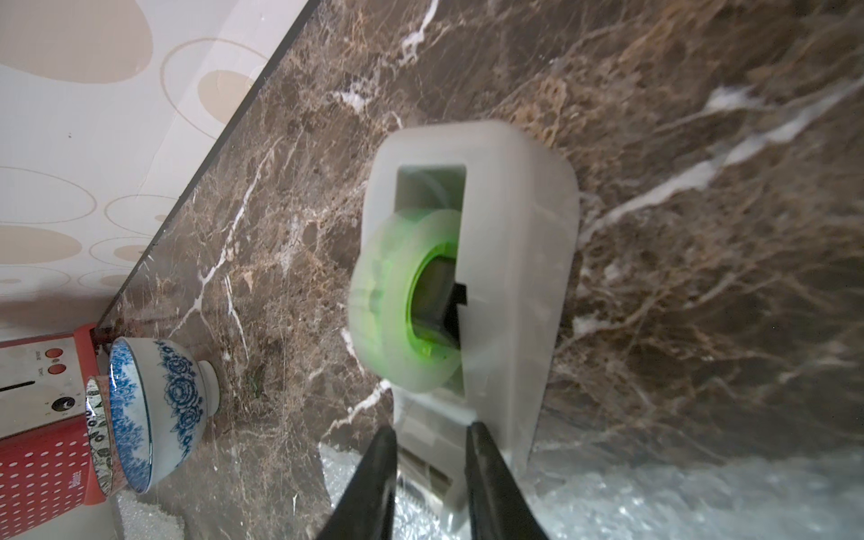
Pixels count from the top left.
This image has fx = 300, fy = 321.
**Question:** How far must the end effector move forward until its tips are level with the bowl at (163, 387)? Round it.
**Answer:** Roughly 10 centimeters.

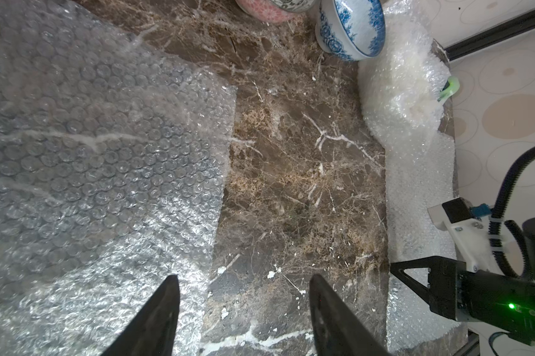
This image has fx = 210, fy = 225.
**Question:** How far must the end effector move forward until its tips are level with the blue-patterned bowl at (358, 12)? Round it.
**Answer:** Roughly 32 centimeters.

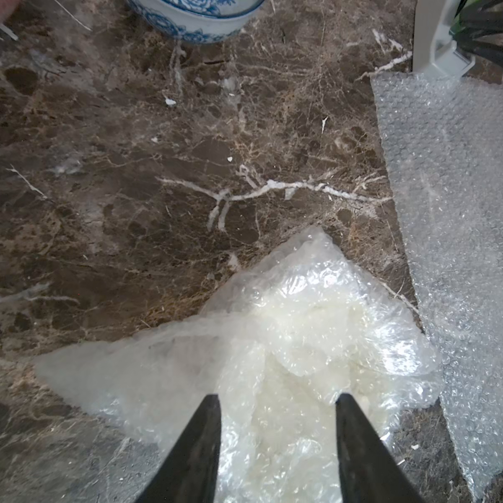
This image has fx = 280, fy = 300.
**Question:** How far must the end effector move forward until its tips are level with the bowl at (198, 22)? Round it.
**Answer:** Roughly 15 centimeters.

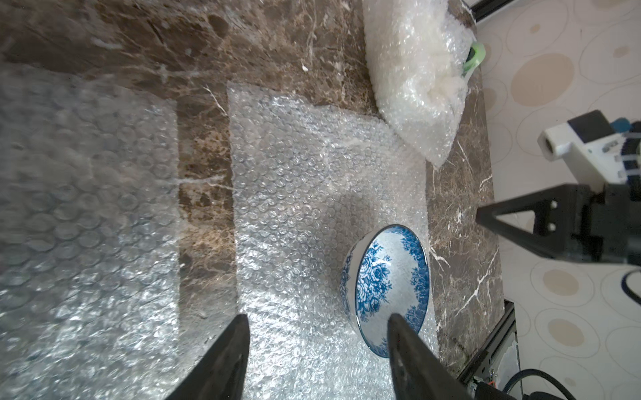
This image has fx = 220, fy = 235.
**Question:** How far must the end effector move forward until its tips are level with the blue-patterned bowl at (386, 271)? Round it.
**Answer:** Roughly 12 centimeters.

